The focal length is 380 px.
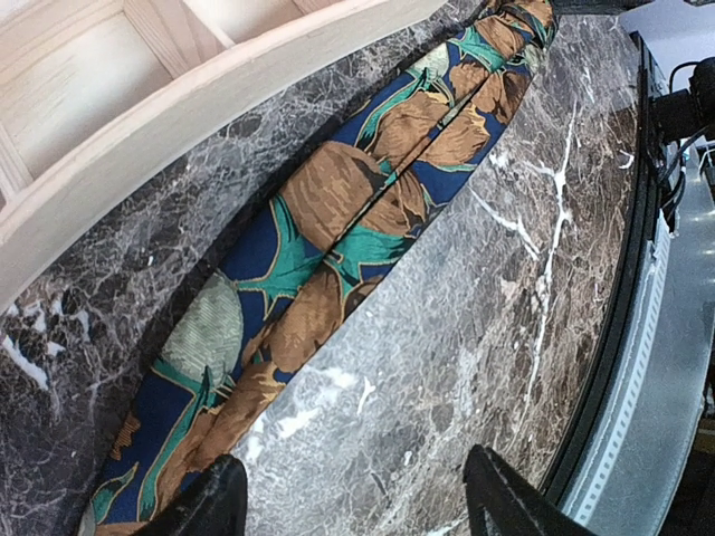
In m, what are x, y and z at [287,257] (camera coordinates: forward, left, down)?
(0.144, 0.023, -0.005)

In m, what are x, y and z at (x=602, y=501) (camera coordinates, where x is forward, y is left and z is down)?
(0.276, -0.255, 0.233)

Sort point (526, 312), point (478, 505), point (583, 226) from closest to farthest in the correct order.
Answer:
point (478, 505) < point (526, 312) < point (583, 226)

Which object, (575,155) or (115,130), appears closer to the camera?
(115,130)

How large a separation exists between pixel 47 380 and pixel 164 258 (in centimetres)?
6.9

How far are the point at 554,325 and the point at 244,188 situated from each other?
0.710ft

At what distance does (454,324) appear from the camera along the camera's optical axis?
19.6cm

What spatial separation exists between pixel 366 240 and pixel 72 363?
133mm

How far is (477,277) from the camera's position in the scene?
0.671ft

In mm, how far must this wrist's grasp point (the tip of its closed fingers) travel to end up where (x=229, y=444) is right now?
69

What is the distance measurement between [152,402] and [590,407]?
1.027 ft

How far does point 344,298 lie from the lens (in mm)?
160

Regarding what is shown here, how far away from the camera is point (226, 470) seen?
0.262 ft

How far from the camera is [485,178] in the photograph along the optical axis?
0.212m

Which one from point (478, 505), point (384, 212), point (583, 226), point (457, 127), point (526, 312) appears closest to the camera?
point (478, 505)

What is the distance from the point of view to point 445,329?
19.3 cm

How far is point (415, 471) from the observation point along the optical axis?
181 mm

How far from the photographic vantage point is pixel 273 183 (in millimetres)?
157

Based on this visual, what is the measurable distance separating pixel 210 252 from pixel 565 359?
245 millimetres

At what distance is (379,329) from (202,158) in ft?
0.355

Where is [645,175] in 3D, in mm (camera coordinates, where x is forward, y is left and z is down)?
(341, -342, -108)

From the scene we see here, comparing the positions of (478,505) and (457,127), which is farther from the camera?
(457,127)

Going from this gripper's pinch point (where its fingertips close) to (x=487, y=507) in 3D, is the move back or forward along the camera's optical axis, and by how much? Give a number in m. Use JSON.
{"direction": "back", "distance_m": 0.017}

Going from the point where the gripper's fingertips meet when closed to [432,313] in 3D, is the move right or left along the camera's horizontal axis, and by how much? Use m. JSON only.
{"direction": "right", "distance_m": 0.040}

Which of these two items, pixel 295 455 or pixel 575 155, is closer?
pixel 295 455

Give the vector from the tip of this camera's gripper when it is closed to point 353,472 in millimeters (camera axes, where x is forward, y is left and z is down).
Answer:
(73, 0, 43)

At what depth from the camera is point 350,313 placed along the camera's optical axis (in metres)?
0.161
